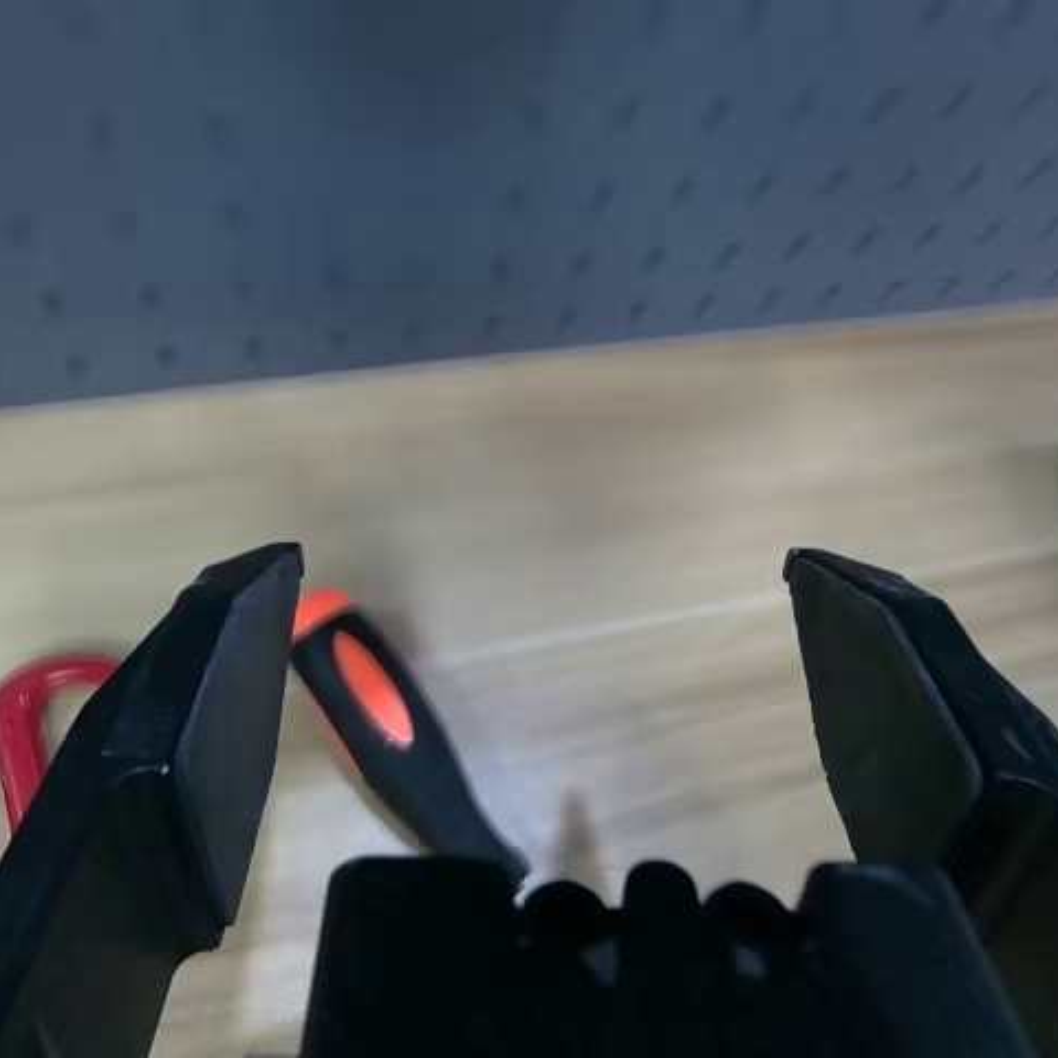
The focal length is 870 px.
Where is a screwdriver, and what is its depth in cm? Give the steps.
Location: (384, 726)
Edges: (355, 771), (438, 721)
Span in the image = sqrt((438 - 355)^2 + (771 - 721)^2) = 97 px
Physical span ≈ 2.2 cm
Depth = focal length * physical span / span in the image = 870 * 2.2 / 97 = 19.7 cm
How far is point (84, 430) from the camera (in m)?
0.247
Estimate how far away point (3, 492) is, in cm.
23.6
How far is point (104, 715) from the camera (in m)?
0.085
